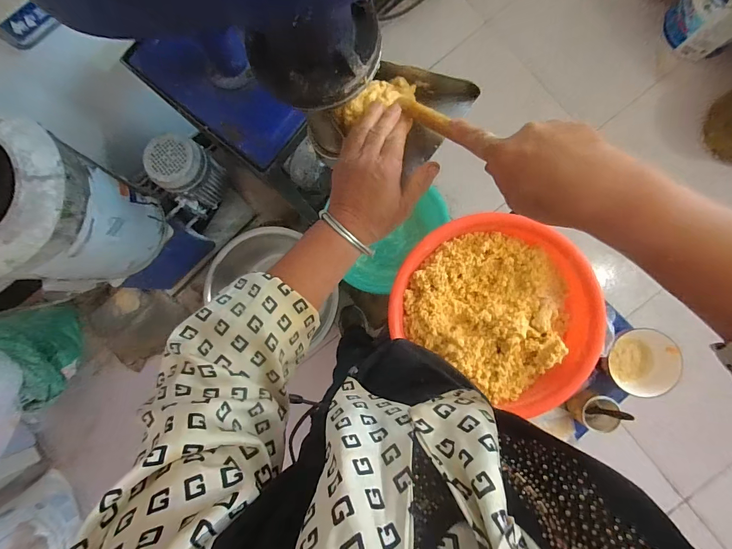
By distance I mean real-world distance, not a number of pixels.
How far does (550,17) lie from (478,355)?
63.72 inches

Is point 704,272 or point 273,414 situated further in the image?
point 273,414

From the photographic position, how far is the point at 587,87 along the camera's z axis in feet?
5.110

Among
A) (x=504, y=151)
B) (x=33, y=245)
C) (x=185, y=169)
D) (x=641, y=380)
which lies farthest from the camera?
(x=185, y=169)

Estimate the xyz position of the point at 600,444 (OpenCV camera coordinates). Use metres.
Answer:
(0.932, 0.676, 1.414)

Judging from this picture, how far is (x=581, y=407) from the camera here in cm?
83.1

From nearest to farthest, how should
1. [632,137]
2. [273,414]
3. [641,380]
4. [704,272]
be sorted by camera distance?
[704,272] < [273,414] < [641,380] < [632,137]

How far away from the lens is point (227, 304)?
33.9 centimetres

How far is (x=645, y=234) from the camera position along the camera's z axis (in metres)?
0.234

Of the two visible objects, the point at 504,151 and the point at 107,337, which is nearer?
the point at 504,151

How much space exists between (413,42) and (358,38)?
1.545 metres

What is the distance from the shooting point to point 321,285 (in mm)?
362

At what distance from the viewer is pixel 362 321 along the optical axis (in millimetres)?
1389

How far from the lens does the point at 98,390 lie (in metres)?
1.600

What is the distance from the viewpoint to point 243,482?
0.734 ft

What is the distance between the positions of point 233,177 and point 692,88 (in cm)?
193.4

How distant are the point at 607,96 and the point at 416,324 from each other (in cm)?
145.3

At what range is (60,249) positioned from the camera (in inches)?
31.13

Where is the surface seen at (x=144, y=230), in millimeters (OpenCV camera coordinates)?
(-654, -131, 1054)

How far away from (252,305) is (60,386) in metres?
1.601

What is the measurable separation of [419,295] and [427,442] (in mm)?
596

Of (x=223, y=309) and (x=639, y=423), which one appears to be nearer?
(x=223, y=309)

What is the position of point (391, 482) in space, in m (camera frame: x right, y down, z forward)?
(0.015, 0.121, 0.208)
